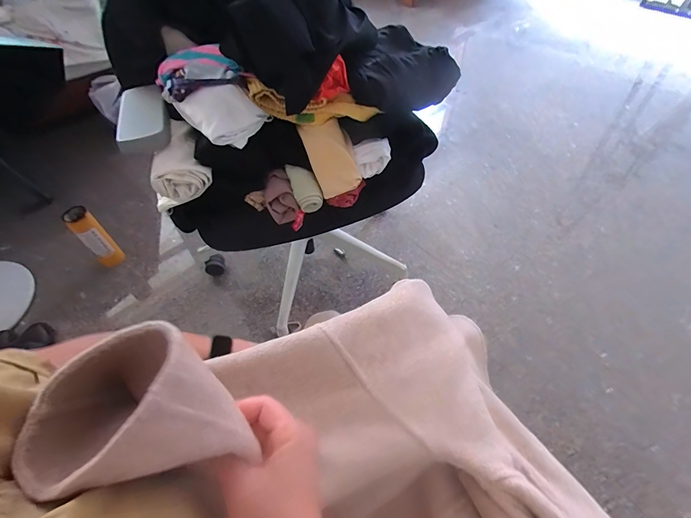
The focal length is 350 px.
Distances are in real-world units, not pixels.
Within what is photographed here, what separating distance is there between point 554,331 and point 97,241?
1447mm

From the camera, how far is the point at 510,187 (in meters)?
1.452

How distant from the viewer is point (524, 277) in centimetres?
114.9

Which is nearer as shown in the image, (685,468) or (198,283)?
(685,468)

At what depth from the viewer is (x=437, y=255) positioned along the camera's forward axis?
48.09 inches

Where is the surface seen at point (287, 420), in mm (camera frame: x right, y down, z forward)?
(-42, 119, 257)

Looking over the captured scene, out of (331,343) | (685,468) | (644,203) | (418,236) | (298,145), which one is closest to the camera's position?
(331,343)

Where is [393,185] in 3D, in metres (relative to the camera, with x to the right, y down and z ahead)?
(0.104, -0.158, 0.750)

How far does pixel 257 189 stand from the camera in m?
0.693

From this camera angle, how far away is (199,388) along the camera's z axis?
21.4 centimetres

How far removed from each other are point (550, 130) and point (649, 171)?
0.461 metres

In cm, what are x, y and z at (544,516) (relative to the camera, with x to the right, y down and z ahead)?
(17.1, 22.1, 30.1)

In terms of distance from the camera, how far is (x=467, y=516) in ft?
1.093

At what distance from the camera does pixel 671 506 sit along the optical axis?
0.757 m

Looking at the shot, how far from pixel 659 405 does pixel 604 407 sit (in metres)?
0.137

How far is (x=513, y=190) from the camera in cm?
143.3

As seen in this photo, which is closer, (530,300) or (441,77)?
(441,77)

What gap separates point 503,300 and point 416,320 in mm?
822

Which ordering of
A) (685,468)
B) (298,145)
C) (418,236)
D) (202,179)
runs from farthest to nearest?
(418,236) > (685,468) > (298,145) > (202,179)

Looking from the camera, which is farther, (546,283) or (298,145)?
(546,283)

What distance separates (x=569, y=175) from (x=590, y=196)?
133 millimetres

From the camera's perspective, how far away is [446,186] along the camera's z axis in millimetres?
1455

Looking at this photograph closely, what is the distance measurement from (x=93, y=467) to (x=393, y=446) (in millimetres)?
230
